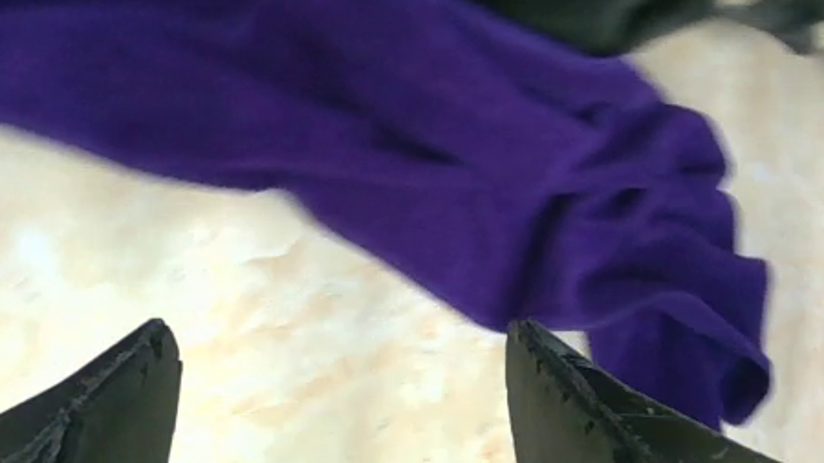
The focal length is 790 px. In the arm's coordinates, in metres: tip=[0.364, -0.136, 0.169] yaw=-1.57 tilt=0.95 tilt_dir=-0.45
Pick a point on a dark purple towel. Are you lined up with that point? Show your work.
Dark purple towel: pixel (184, 15)
Where the gripper would land if it went straight down: (120, 277)
Offset right in the image ≈ 0.016 m
Offset up in the image ≈ 0.089 m
Image right, in the arm's axes = (cos(yaw), sin(yaw)) = (cos(-1.57), sin(-1.57)) = (0.001, -1.000)
Image up, in the arm's axes = (-sin(yaw), cos(yaw)) = (1.000, 0.001)
Move = offset right × image right + offset up × image up = 0.016 × (0.001, -1.000) + 0.089 × (1.000, 0.001) = (0.089, -0.016) m
Goal = tip + move = (0.364, -0.136) + (0.089, -0.016) = (0.453, -0.152) m
Distance to move = √(0.089² + (-0.016)²) = 0.090 m
Lined up (within 0.02 m)? 0.090 ≥ 0.02, so no
